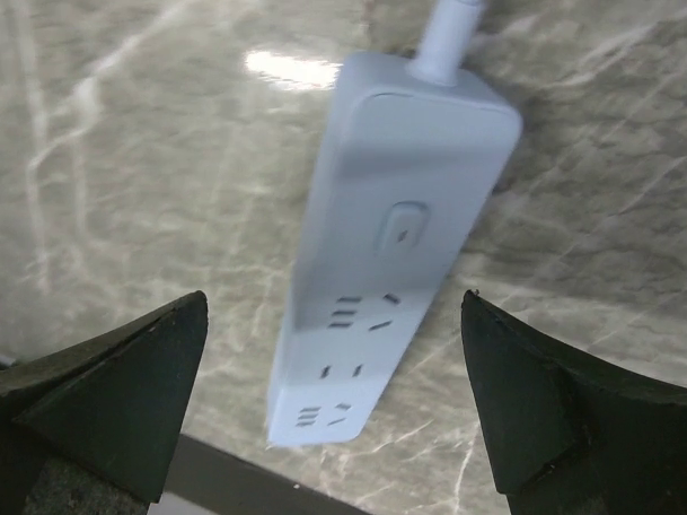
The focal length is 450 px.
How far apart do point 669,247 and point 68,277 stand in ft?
0.973

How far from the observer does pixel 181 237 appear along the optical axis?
8.16 inches

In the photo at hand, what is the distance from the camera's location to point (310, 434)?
0.660 feet

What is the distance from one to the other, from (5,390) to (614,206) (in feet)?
0.499

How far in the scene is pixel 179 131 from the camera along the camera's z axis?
170mm

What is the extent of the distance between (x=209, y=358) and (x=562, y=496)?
8.63 inches

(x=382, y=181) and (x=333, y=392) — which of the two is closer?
(x=382, y=181)

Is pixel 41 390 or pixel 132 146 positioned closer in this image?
pixel 41 390

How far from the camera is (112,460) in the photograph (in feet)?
0.309

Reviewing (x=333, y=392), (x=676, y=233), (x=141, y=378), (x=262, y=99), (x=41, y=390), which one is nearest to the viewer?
(x=41, y=390)

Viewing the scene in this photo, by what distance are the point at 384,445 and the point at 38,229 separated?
0.229 meters

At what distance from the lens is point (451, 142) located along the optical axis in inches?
4.12

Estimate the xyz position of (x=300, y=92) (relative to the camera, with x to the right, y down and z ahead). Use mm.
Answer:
(-14, -54, 143)

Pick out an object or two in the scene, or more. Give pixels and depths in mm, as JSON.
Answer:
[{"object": "light-blue power strip", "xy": [389, 242], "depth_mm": 123}]

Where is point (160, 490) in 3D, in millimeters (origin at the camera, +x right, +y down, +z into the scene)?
(-49, 63, 119)

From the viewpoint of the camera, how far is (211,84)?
0.502 ft

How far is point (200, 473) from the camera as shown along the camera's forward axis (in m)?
0.374

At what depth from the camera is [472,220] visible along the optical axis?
0.124 m
